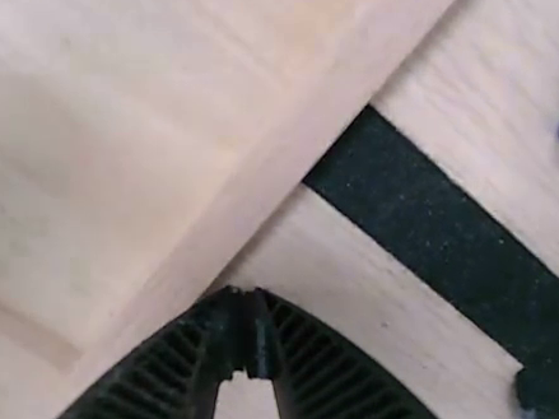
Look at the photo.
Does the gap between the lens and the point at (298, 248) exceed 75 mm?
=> yes
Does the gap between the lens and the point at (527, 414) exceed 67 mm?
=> yes
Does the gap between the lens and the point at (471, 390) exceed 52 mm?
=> yes
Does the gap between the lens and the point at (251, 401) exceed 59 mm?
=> yes
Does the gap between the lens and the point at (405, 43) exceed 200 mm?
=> no
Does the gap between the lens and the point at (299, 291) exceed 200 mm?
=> no
